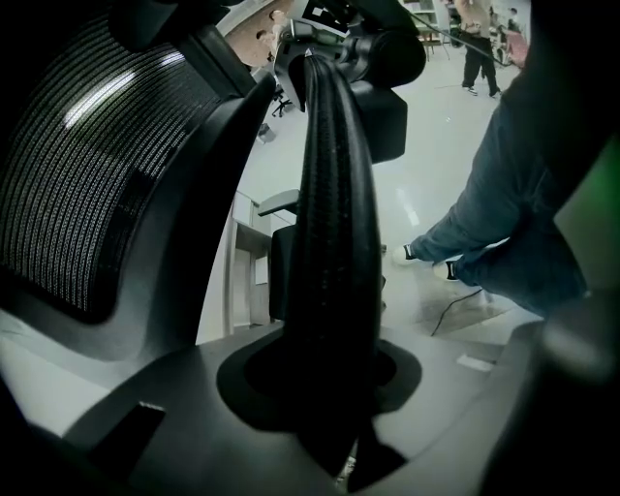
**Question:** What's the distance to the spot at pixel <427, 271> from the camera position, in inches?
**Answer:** Its depth is about 31.4in.

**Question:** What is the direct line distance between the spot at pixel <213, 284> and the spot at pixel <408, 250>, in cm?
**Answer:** I'd say 112.6cm.

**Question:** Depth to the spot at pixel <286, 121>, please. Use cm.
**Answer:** Estimated at 232.0cm.

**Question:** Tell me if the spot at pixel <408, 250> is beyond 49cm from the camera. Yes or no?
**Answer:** Yes.

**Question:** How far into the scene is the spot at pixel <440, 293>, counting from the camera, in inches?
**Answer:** Roughly 28.3in from the viewpoint.

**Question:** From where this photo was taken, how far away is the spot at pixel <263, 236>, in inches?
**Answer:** Approximately 37.1in.

